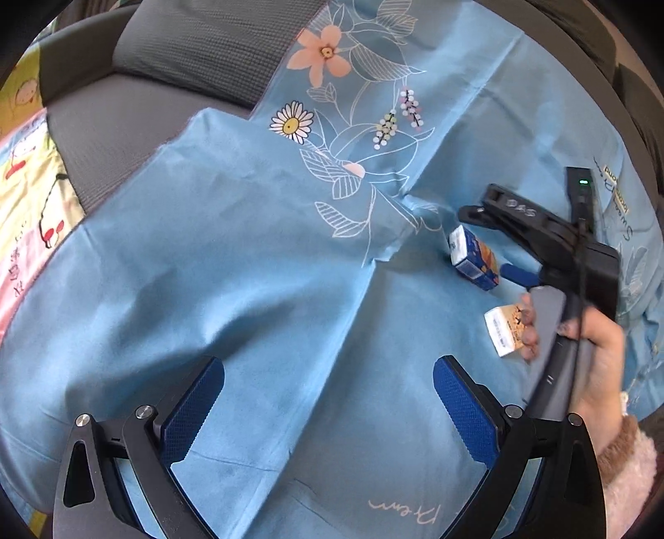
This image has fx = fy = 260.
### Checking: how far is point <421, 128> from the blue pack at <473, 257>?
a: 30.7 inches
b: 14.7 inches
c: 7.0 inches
c

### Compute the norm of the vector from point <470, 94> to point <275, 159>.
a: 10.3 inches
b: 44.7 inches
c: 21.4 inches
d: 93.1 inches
a

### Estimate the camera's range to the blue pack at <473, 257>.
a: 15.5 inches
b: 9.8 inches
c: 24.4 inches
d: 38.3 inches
b

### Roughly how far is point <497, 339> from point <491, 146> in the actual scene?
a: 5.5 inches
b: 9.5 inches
b

